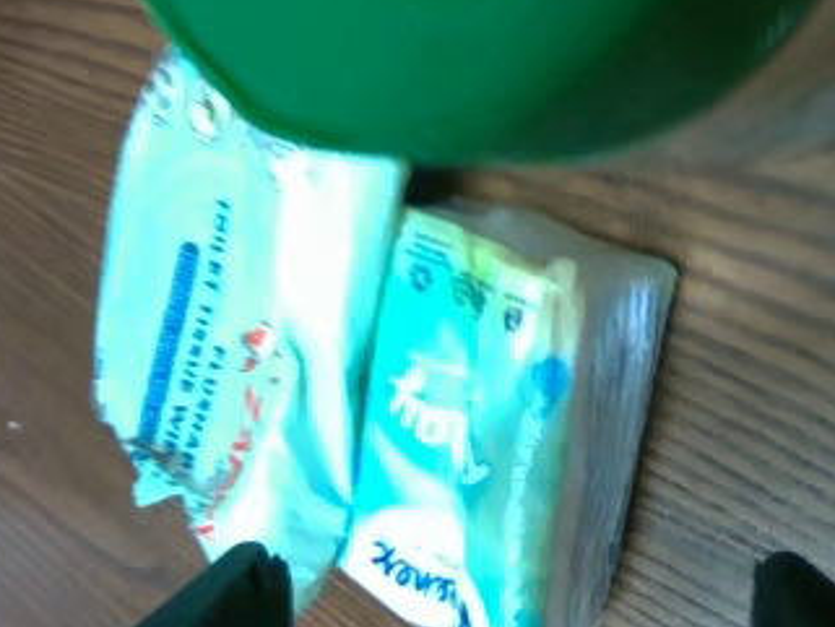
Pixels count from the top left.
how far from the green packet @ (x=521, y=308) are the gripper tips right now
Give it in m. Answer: 0.044 m
